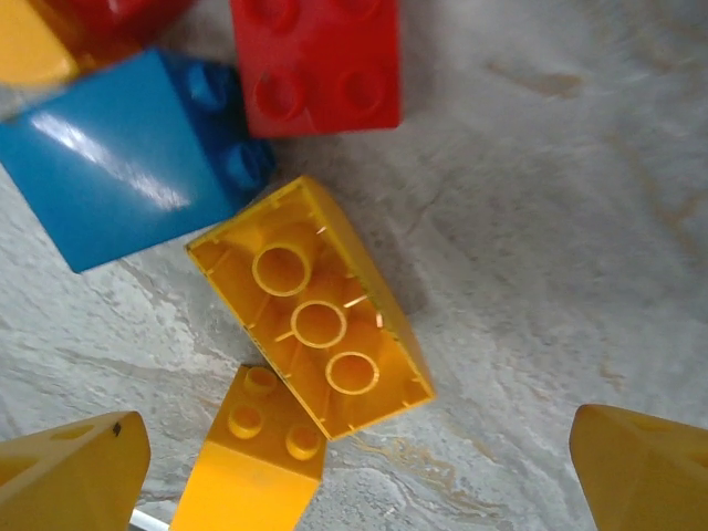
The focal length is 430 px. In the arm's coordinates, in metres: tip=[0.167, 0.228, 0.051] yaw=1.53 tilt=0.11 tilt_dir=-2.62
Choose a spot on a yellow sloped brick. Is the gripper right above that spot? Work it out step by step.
Yellow sloped brick: at (256, 454)
Where the gripper would land: (363, 381)
Offset right in the image ~ -0.027 m
Offset up in the image ~ -0.016 m
Image right, in the arm's axes = (cos(yaw), sin(yaw)) = (cos(1.53), sin(1.53)) = (0.041, 0.999)
Image up, in the arm's axes = (-sin(yaw), cos(yaw)) = (-0.999, 0.041)
Move = offset right * image right + offset up * image up = -0.027 * (0.041, 0.999) + (-0.016) * (-0.999, 0.041) = (0.015, -0.028) m
Goal = tip + move = (0.167, 0.228) + (0.015, -0.028) = (0.182, 0.200) m
Distance to move = sqrt(0.015**2 + (-0.028)**2) = 0.032 m
Lined up (within 0.02 m)? 0.032 >= 0.02, so no
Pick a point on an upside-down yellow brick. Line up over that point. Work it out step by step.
Upside-down yellow brick: at (315, 310)
Where the gripper would land: (363, 381)
Offset right in the image ~ -0.012 m
Offset up in the image ~ 0.018 m
Image right, in the arm's axes = (cos(yaw), sin(yaw)) = (cos(1.53), sin(1.53)) = (0.041, 0.999)
Image up, in the arm's axes = (-sin(yaw), cos(yaw)) = (-0.999, 0.041)
Move = offset right * image right + offset up * image up = -0.012 * (0.041, 0.999) + 0.018 * (-0.999, 0.041) = (-0.018, -0.011) m
Goal = tip + move = (0.167, 0.228) + (-0.018, -0.011) = (0.149, 0.217) m
Distance to move = sqrt((-0.018)**2 + (-0.011)**2) = 0.021 m
Lined up already (within 0.02 m)? 0.021 >= 0.02, so no
